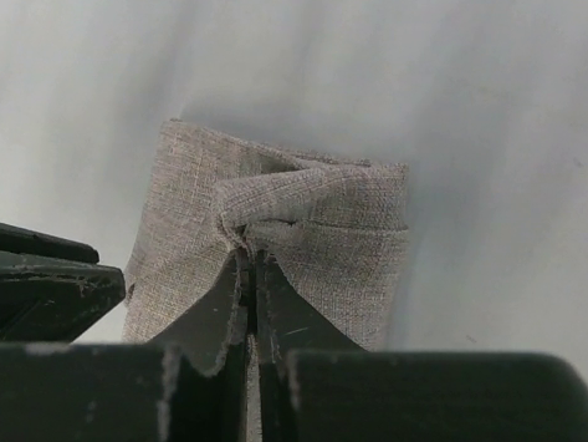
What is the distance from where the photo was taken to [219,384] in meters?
0.041

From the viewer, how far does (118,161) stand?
21.3 cm

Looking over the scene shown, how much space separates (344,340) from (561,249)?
0.315ft

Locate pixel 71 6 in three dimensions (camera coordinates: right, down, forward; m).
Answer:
(-0.110, -0.106, 0.225)

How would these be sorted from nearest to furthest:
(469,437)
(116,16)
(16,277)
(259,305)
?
(469,437) < (259,305) < (16,277) < (116,16)

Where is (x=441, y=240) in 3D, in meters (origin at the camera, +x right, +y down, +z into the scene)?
(0.048, 0.006, 0.161)

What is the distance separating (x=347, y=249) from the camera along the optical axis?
0.156 m

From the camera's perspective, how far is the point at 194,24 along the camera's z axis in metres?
0.197

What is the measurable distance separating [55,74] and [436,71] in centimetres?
18.2

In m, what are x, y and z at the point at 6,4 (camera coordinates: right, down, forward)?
(-0.156, -0.118, 0.244)

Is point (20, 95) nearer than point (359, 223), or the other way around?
point (359, 223)

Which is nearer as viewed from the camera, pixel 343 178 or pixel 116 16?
pixel 343 178

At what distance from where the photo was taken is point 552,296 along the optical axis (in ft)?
0.488

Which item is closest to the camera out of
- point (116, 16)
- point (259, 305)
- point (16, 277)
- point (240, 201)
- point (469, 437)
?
point (469, 437)

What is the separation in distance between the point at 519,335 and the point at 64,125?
213 millimetres

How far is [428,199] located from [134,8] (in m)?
0.154

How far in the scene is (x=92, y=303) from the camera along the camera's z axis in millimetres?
150

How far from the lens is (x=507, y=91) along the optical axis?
15.2cm

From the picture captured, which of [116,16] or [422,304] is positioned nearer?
[422,304]

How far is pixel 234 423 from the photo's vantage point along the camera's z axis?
56 mm

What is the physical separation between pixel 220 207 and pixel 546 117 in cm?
10.2

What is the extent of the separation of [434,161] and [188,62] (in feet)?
0.357

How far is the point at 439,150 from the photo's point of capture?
0.160 m
